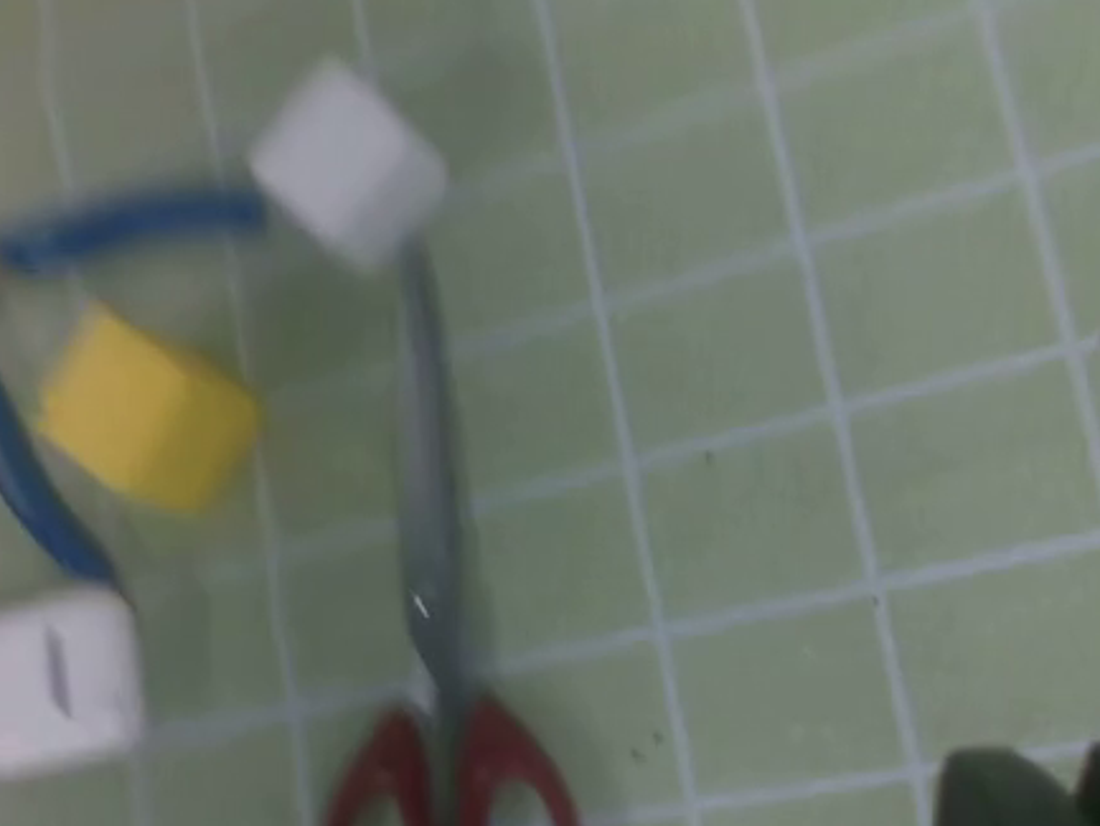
how wide the white block at (341,161) is? Maybe 31 mm.
how far between the blue-handled pliers at (41,247) and the scissors at (476,733) Around 187 mm, point to point.
Find the depth of the white block at (341,161). 329 mm, roughly.
